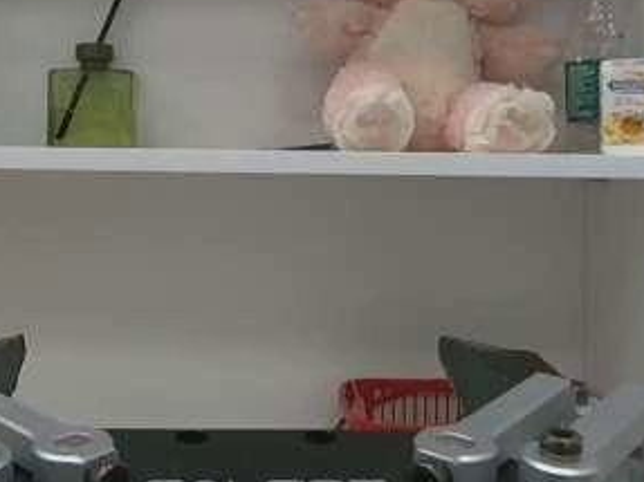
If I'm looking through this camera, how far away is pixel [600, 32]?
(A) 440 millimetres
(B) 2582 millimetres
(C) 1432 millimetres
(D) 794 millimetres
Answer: D
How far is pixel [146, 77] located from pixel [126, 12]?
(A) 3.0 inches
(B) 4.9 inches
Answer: A
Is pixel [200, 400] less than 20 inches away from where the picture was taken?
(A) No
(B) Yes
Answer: A
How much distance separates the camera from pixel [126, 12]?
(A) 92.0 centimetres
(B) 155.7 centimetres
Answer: A
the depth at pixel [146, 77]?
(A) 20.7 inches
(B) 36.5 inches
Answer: B
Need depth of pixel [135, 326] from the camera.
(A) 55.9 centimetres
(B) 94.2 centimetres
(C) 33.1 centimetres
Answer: B
